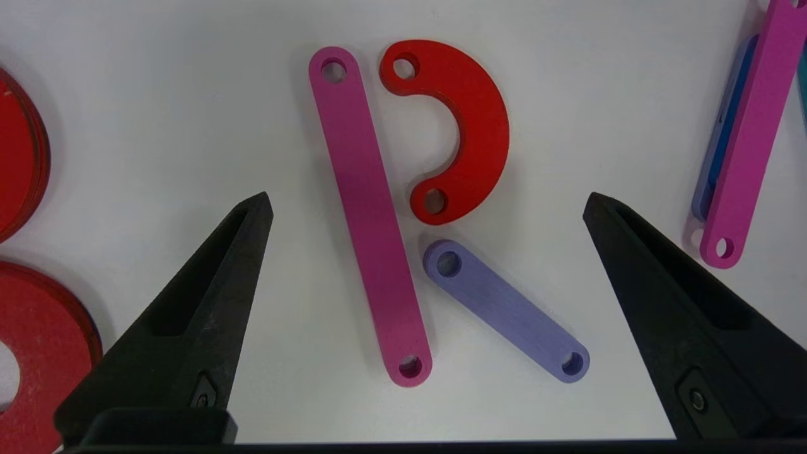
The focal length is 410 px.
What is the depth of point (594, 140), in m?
0.17
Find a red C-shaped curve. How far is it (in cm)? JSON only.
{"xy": [469, 125], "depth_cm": 15.3}
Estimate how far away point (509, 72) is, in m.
0.16
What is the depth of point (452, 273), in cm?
15.8
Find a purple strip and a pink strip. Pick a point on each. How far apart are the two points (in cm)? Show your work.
Purple strip: pixel (507, 308), depth ≈ 16.2 cm
Pink strip: pixel (369, 215), depth ≈ 14.7 cm
Gap across the image ≈ 6.6 cm
Depth gap = 16.2 - 14.7 = 1.5 cm
Distance = √(gap across the image² + depth gap²) = √(6.6² + 1.5²) = 6.8 cm
